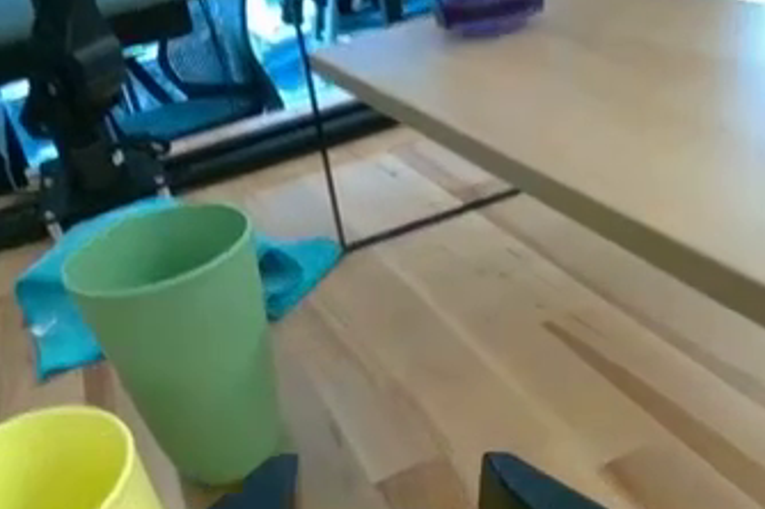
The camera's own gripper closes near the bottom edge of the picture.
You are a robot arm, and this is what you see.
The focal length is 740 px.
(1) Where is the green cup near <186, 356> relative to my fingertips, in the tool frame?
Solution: Left: 73 millimeters, down: 56 millimeters, forward: 202 millimeters.
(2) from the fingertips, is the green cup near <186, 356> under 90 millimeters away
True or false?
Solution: False.
